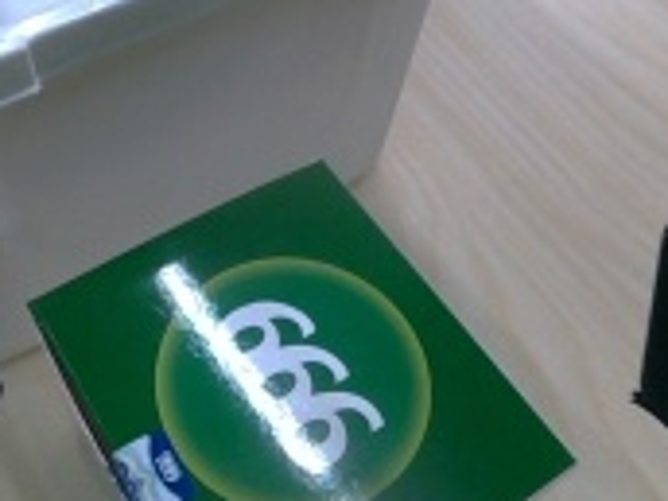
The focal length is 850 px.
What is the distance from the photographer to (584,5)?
34.7 cm

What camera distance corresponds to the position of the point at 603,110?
1.048 feet

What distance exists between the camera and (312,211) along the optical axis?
0.190 meters

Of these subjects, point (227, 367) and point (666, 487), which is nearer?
point (227, 367)

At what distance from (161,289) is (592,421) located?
0.471 feet

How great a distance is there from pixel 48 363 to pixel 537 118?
19.1cm

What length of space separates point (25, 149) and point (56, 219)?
31 mm

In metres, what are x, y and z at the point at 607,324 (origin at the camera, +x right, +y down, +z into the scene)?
(0.084, 0.022, 0.273)

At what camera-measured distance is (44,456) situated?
23.0cm

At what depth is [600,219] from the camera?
11.55 inches

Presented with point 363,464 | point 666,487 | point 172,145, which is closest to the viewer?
point 363,464

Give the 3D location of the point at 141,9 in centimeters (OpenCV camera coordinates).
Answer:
(-3.5, -4.4, 15.0)

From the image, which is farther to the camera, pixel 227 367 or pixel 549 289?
pixel 549 289

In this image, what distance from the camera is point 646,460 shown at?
0.252 metres

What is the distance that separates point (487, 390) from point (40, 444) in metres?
0.130

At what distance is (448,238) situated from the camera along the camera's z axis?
28.2cm

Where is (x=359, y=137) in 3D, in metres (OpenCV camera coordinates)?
(0.007, -0.035, 0.261)

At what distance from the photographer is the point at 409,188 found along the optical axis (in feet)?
0.953

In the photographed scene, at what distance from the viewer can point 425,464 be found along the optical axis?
6.36 inches

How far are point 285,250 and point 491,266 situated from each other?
0.113 m

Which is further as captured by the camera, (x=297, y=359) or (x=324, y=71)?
(x=324, y=71)

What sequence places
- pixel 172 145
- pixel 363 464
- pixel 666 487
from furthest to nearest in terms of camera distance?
pixel 666 487 > pixel 172 145 > pixel 363 464

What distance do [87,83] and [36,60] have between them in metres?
0.019
